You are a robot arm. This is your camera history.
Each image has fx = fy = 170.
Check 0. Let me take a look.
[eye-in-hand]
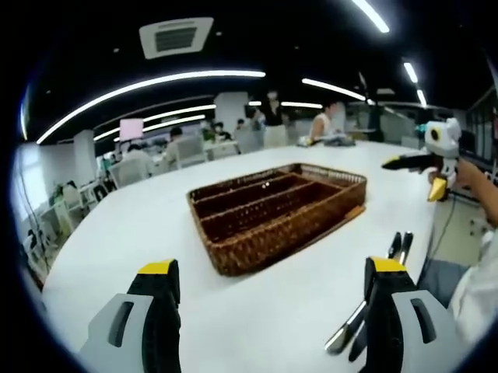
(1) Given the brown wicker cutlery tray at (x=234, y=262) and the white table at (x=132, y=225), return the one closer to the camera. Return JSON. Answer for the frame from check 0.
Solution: {"result": "brown wicker cutlery tray"}
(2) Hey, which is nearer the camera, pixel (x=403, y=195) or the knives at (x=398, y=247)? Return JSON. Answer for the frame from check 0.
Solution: {"result": "knives at (x=398, y=247)"}
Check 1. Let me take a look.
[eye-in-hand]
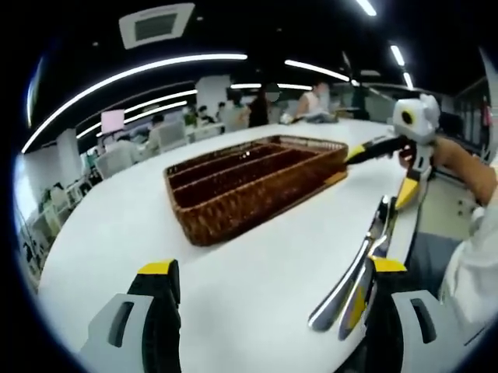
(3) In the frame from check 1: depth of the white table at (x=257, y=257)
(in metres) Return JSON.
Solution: {"result_m": 0.160}
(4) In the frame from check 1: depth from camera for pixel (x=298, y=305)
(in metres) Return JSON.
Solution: {"result_m": 0.107}
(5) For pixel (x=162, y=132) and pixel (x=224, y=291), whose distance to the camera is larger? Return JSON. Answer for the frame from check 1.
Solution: {"result": "pixel (x=162, y=132)"}
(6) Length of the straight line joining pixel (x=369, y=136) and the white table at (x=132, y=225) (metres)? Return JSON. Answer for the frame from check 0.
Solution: {"result_m": 2.085}
